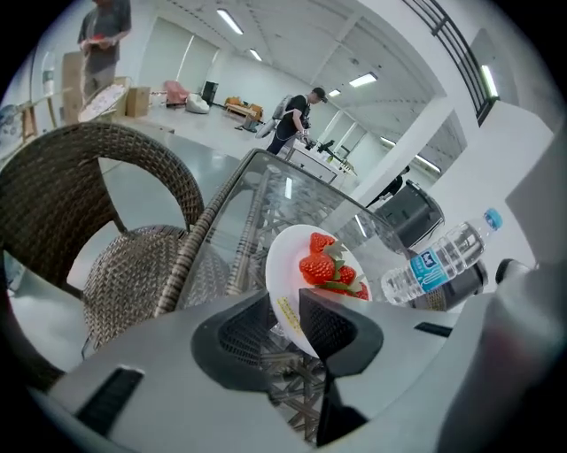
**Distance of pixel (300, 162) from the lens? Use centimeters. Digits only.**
152.9

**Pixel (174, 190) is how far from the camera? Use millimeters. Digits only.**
282

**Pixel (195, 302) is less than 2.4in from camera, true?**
no

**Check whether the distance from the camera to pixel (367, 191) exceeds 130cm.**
yes

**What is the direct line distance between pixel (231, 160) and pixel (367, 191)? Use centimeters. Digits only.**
180.5

